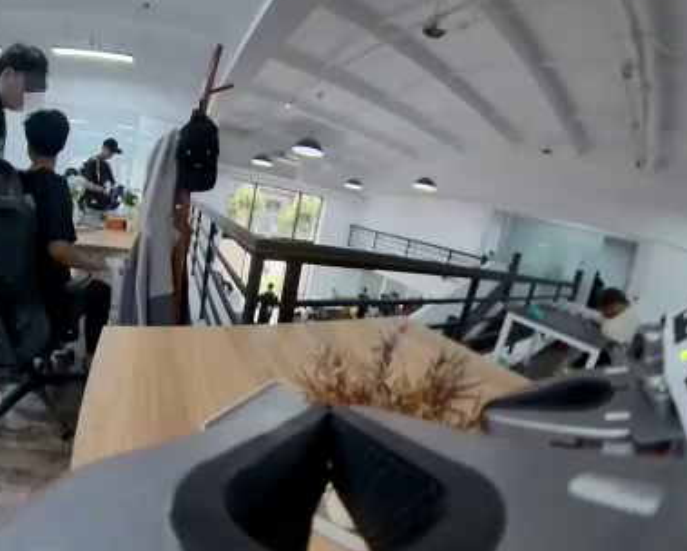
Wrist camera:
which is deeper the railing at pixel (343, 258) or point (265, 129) point (265, 129)
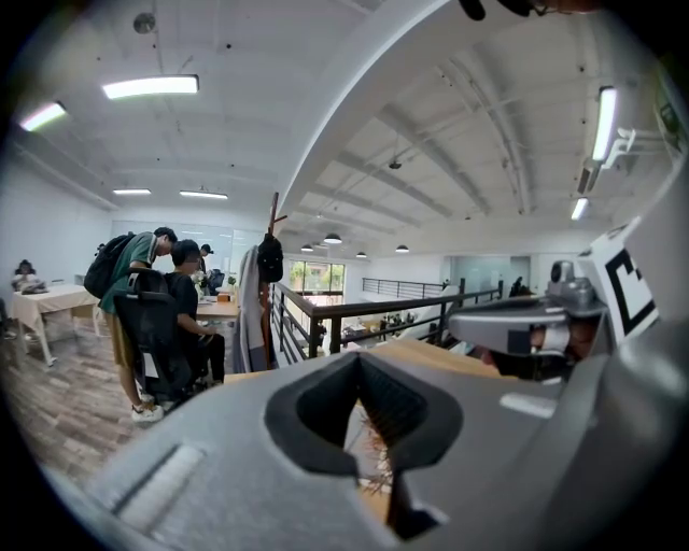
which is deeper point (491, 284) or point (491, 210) point (491, 284)
